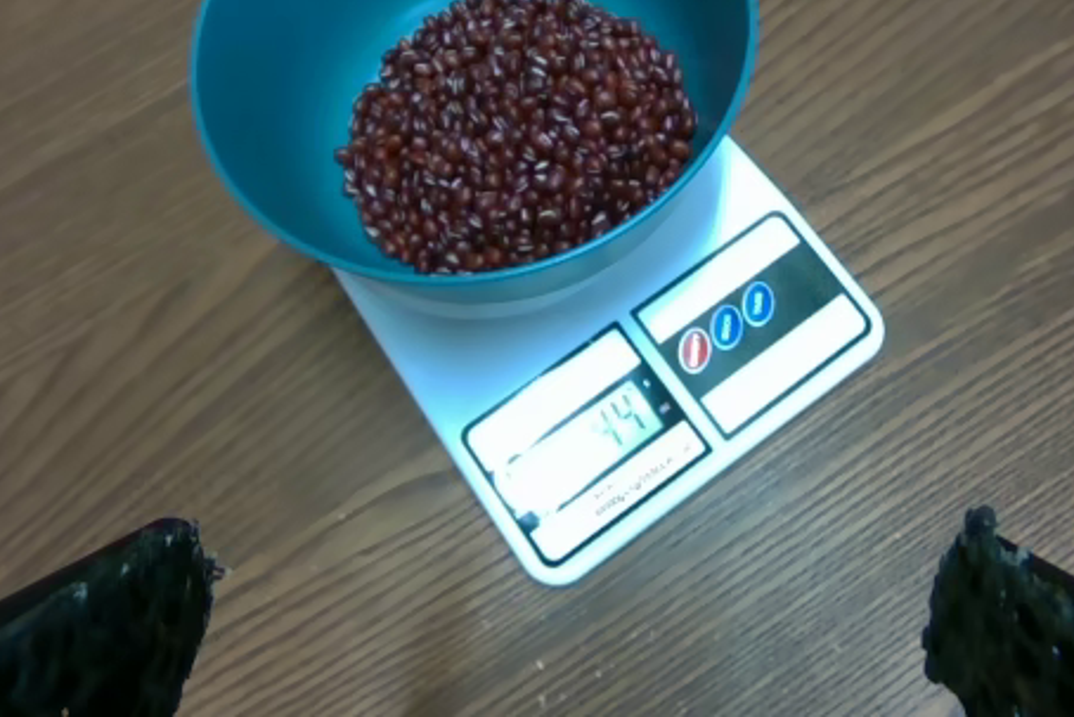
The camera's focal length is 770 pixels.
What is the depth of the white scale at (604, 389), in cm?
27.6
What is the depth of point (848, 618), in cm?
25.3
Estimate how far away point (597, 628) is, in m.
0.259
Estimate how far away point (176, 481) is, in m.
0.288
